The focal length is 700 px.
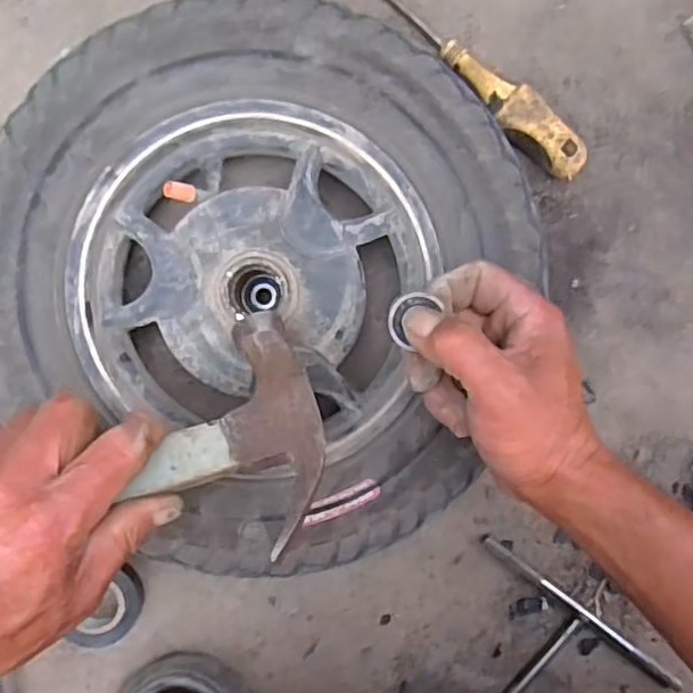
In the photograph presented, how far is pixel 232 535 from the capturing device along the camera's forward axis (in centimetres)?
40.4

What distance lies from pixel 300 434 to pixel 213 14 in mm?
242

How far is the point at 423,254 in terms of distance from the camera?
1.371 ft

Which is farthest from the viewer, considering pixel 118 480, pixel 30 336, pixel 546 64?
pixel 546 64

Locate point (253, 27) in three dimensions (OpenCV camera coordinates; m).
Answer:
(-0.051, -0.176, 0.403)

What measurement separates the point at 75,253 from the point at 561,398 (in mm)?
280

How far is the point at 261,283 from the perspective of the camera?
44.8 cm

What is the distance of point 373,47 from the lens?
1.332ft

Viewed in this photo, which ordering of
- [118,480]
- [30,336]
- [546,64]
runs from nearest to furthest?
[118,480] < [30,336] < [546,64]

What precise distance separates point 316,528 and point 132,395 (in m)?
0.136

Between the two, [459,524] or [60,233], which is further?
[459,524]

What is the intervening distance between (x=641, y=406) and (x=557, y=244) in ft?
0.425

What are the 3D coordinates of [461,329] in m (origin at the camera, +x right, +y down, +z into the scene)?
(0.053, -0.006, 0.317)

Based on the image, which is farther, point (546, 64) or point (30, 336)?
point (546, 64)

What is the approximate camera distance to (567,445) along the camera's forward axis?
326mm

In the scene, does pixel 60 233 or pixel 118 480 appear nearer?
pixel 118 480

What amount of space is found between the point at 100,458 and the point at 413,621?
28.7 centimetres

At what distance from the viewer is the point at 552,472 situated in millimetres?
326

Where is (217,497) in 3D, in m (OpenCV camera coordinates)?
(-0.075, 0.090, 0.407)

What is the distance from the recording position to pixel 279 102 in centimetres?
41.0

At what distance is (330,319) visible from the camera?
417 mm

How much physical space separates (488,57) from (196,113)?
0.205 m

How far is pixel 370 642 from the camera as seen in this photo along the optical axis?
1.611 feet
